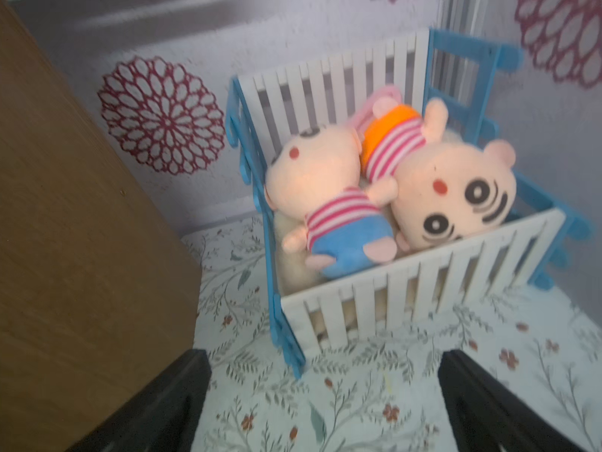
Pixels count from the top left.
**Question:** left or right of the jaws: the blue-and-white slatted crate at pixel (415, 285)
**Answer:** right

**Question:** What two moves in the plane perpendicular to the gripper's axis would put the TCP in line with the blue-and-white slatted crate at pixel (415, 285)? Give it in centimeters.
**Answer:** right by 9.0 cm, down by 7.7 cm

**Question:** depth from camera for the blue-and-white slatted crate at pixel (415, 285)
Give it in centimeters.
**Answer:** about 25.3 cm

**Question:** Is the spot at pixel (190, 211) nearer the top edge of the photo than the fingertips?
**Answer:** yes

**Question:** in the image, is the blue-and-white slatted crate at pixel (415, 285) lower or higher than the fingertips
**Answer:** higher

